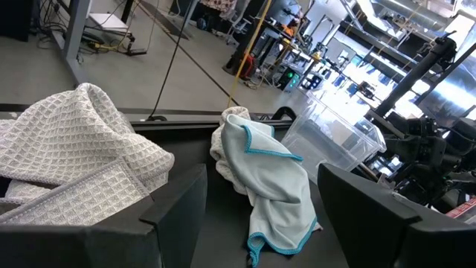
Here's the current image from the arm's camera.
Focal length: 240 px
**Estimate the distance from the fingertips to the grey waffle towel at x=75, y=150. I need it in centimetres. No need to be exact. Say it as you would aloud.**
nineteen centimetres

